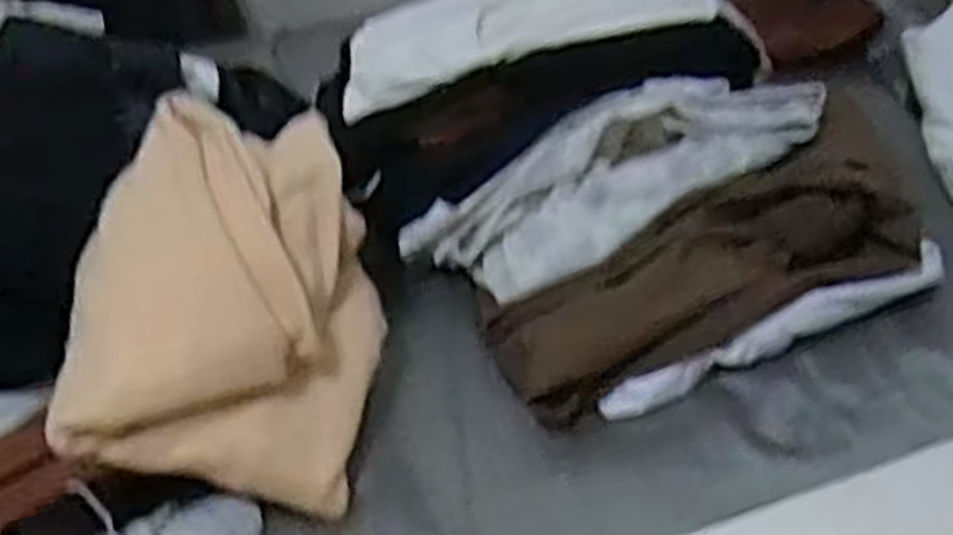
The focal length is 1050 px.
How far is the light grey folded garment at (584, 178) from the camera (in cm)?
70.9
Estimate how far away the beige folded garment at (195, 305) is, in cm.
61.5
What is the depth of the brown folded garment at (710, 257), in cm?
65.5
